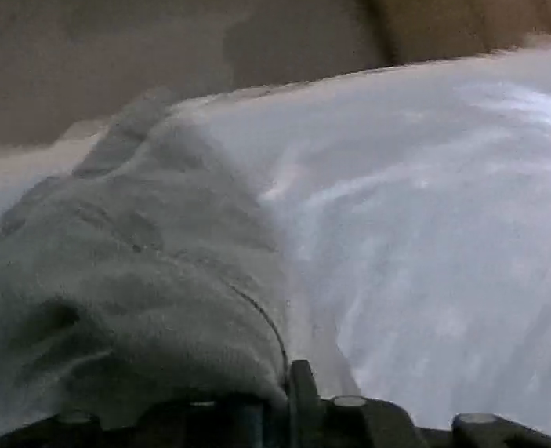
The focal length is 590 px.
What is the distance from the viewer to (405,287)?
40.6 cm

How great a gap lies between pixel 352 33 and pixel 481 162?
2.888 ft

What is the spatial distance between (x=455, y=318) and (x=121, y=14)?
2.424ft

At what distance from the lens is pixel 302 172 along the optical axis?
1.179 ft

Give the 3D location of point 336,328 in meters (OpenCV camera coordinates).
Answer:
(0.038, 0.064, 0.354)

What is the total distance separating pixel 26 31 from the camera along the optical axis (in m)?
0.792

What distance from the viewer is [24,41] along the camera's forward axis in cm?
78.8

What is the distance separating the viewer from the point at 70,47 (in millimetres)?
838

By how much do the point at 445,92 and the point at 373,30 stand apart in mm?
925

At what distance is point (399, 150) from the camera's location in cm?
42.7

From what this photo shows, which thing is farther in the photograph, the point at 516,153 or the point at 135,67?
the point at 135,67

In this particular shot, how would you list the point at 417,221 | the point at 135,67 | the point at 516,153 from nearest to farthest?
1. the point at 417,221
2. the point at 516,153
3. the point at 135,67

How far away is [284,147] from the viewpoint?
35.9 centimetres

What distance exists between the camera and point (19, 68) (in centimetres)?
78.0

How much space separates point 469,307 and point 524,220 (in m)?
0.149

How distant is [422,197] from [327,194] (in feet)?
0.337

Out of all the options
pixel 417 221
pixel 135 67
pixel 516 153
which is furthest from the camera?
pixel 135 67

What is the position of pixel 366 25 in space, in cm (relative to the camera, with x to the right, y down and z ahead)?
(21.9, -47.7, 133.8)

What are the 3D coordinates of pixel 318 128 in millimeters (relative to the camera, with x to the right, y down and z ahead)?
(29, -64, 385)

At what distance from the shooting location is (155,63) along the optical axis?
3.083 ft

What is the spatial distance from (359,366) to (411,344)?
59 mm

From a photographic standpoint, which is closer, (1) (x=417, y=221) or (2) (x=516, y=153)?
(1) (x=417, y=221)
